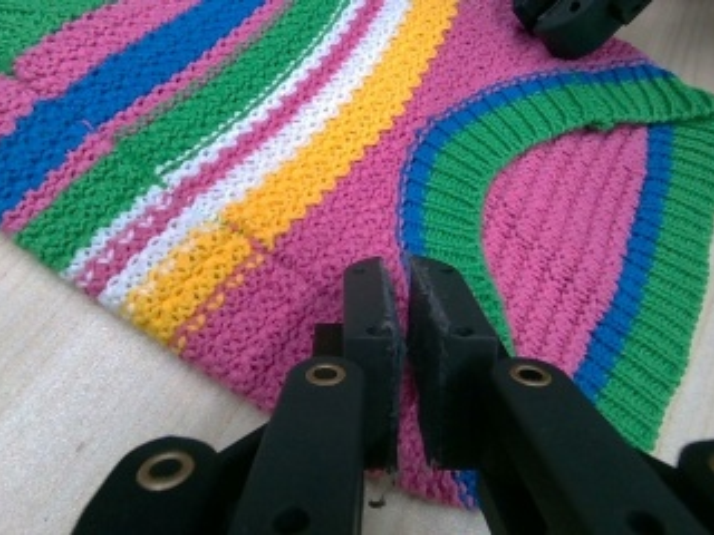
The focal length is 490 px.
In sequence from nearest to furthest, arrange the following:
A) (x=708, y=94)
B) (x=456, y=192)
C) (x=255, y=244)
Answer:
1. (x=255, y=244)
2. (x=456, y=192)
3. (x=708, y=94)

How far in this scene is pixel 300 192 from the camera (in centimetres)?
10.9

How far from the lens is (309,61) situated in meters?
0.134

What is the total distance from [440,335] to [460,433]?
0.015 m

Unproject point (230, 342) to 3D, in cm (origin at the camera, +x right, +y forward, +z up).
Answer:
(-2.4, 9.2, -1.4)

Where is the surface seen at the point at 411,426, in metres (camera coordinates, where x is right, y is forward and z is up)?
(0.010, 0.090, -0.030)

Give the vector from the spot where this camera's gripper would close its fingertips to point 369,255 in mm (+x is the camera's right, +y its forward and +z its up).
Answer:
(-7, -11, 10)

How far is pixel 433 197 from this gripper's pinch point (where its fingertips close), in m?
0.027

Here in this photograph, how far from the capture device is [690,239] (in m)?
0.129

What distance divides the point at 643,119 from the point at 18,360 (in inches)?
7.14

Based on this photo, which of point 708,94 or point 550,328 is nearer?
point 550,328

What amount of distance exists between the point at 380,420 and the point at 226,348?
0.035 meters

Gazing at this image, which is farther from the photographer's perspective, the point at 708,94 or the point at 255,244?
the point at 708,94

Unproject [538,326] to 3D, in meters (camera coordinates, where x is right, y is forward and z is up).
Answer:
(0.040, 0.106, -0.013)

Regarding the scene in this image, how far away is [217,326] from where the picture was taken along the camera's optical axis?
0.305 ft

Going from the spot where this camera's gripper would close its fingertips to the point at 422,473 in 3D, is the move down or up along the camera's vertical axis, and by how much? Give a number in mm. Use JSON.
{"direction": "down", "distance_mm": 31}

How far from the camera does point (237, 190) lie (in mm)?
105

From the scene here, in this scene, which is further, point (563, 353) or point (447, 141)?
point (447, 141)

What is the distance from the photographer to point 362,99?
0.429 ft

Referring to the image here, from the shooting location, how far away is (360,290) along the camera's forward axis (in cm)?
8.6

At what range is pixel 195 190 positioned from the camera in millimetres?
102

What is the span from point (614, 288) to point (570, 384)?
61 mm

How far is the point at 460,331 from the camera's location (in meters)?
0.075

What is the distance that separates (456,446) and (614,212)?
8.9 cm

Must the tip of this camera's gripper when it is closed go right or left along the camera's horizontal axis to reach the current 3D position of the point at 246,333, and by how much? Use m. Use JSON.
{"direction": "left", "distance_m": 0.030}

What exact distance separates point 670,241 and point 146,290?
0.422 feet

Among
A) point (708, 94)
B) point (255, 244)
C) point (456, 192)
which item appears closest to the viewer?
point (255, 244)
